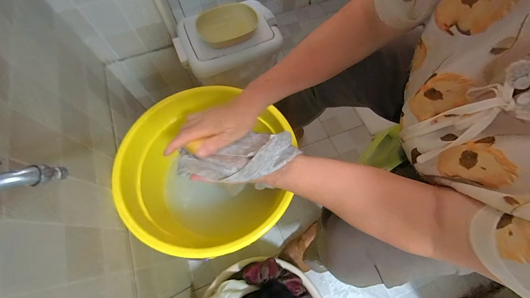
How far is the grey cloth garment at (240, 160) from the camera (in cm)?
31.9
